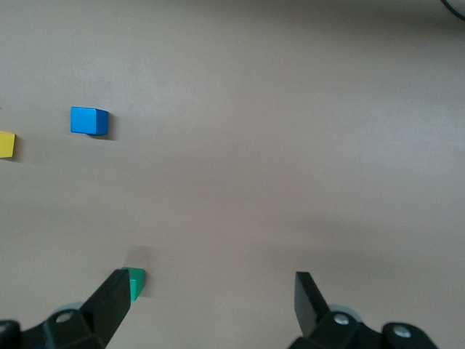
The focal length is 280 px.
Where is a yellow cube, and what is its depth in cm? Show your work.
Pixel: (6, 145)
Endpoints: (7, 132), (7, 158)
Size in pixels = 158 - 132 = 26 px
Physical size ≈ 5.2 cm
Depth = focal length × physical size / size in pixels = 280 × 5.2 / 26 = 56.0 cm
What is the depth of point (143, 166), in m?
0.597
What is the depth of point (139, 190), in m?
0.604
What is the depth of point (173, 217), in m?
0.612
